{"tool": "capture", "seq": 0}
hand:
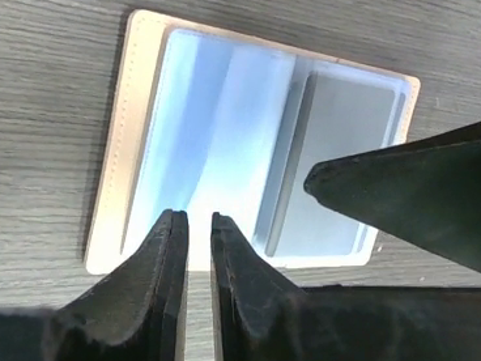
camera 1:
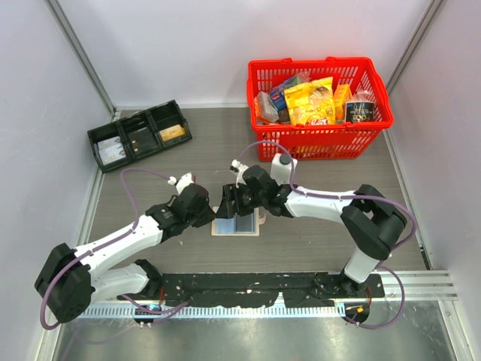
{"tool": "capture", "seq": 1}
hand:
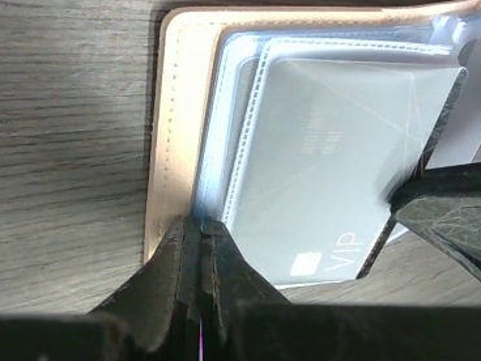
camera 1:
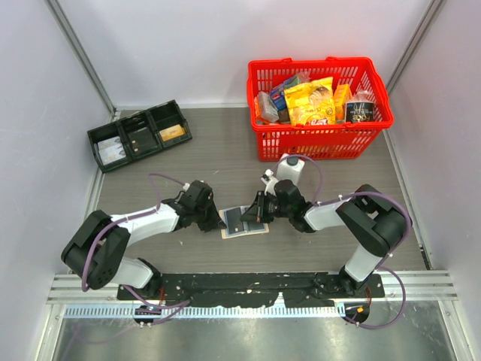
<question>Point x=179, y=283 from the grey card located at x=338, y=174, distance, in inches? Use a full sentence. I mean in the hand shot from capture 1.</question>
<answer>Taking depth into account, point x=179, y=283 and the grey card located at x=338, y=174 are 3.0 inches apart.</answer>
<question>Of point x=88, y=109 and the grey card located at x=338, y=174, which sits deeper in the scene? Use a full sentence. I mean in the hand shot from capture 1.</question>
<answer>Between point x=88, y=109 and the grey card located at x=338, y=174, the more distant from the lens is the grey card located at x=338, y=174.</answer>
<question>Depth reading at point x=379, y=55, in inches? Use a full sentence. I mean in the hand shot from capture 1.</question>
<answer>As far as I can tell, point x=379, y=55 is 5.6 inches from the camera.</answer>
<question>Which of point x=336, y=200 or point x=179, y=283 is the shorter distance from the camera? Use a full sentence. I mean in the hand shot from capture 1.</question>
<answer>In the depth comparison of point x=336, y=200 and point x=179, y=283, the closer one is point x=179, y=283.</answer>
